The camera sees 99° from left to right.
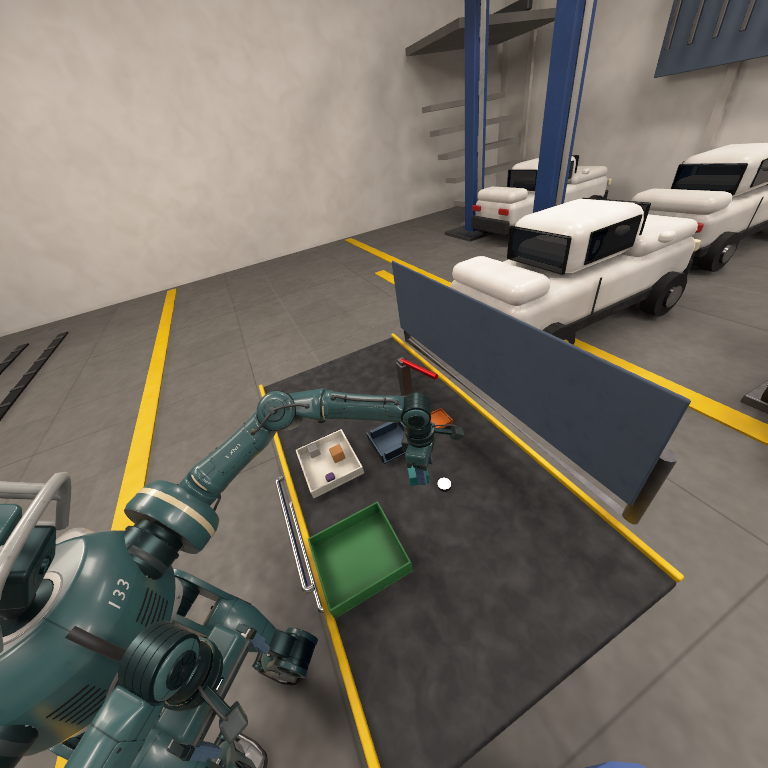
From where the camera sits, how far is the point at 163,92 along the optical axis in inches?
181.96

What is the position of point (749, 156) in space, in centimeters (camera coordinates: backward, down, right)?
(-293.2, -206.4, 331.6)

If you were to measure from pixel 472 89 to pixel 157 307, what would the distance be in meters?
5.566

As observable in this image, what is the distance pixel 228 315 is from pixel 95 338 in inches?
75.17

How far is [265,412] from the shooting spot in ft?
2.237

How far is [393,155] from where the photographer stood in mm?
6349

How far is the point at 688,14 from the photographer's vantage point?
384.0cm

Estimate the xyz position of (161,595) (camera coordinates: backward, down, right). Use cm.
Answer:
(-61.9, 40.5, -42.6)

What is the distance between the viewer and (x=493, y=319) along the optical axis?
90.8 centimetres

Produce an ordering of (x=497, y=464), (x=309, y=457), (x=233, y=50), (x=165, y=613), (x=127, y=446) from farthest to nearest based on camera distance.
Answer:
(x=233, y=50) → (x=127, y=446) → (x=309, y=457) → (x=497, y=464) → (x=165, y=613)

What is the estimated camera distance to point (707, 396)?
2027 millimetres

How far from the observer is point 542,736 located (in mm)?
1049

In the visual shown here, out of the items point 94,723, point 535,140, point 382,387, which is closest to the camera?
point 94,723

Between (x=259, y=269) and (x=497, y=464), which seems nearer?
(x=497, y=464)

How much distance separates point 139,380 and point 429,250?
4.310 m

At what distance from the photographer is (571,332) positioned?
230.1 cm

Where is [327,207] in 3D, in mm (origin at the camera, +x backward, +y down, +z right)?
(-6299, -3440, -1101)

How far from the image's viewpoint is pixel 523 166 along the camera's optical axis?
4.620 metres

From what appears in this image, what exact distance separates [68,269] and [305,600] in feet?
21.431

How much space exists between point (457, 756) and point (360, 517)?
0.481 m

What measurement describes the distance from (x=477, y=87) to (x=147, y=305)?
19.198 feet

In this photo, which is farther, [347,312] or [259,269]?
[259,269]

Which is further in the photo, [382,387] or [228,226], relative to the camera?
[228,226]
